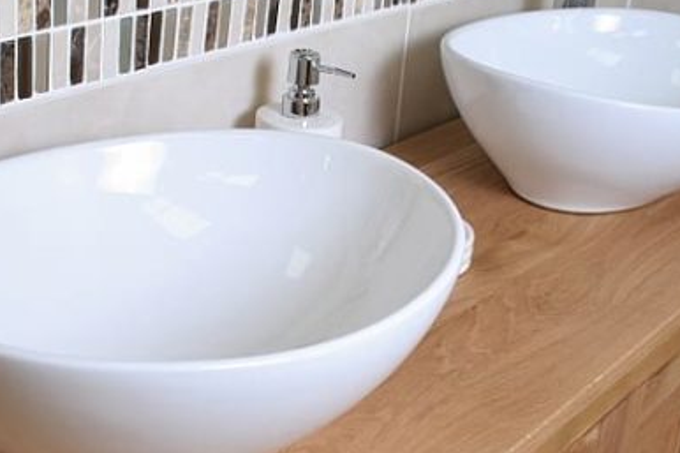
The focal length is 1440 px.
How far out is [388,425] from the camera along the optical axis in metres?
1.08

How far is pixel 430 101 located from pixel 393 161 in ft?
1.87

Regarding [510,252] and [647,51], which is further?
[647,51]

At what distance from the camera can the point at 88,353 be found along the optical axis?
1053 millimetres

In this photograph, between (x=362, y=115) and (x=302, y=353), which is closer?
(x=302, y=353)

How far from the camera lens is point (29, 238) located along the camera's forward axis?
1071 mm

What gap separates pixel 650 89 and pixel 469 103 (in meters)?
0.35

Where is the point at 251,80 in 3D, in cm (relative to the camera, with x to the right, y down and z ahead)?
(-9, -14, 140)

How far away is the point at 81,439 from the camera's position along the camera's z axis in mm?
830

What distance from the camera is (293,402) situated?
849 mm

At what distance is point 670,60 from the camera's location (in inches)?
68.8

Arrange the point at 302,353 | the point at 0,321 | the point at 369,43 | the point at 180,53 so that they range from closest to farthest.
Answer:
the point at 302,353 → the point at 0,321 → the point at 180,53 → the point at 369,43

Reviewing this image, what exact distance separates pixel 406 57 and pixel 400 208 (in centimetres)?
54

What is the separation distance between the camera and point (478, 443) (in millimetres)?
1067

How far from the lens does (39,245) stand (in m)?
1.07

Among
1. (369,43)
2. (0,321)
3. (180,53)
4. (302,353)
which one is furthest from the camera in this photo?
(369,43)

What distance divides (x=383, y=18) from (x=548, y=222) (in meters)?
0.29

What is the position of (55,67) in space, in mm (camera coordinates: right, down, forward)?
(-235, -131, 1183)

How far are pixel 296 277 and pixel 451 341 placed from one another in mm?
166

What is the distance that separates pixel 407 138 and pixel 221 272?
0.60m

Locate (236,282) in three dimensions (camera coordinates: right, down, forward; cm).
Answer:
(-8, 4, 113)

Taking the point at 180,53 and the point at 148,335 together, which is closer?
the point at 148,335

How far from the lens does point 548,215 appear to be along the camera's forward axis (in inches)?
60.0
